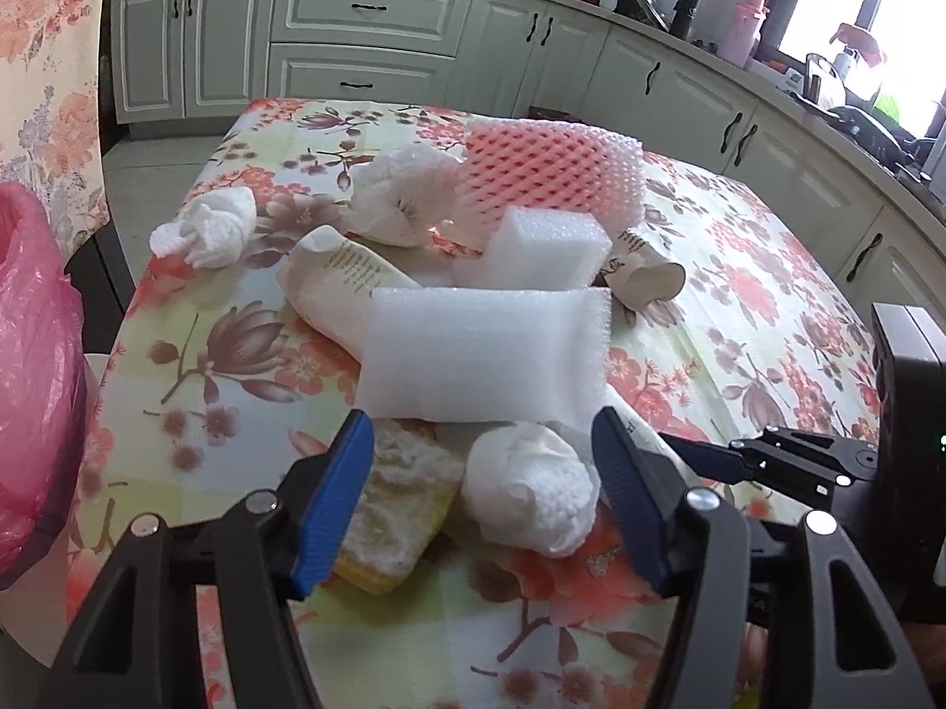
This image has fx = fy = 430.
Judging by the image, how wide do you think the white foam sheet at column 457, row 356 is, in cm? 5.0 centimetres
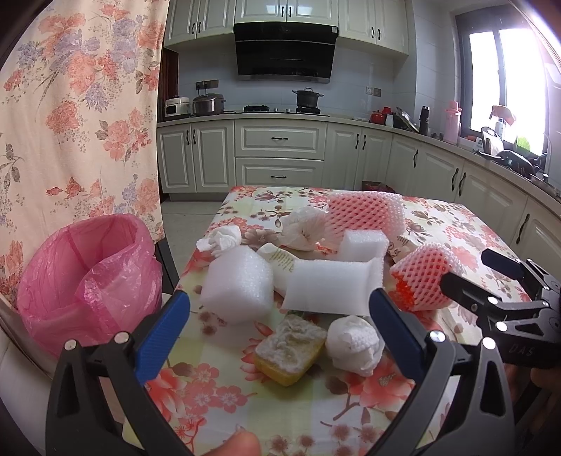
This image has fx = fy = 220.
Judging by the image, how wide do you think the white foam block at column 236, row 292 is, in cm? 7.4 centimetres
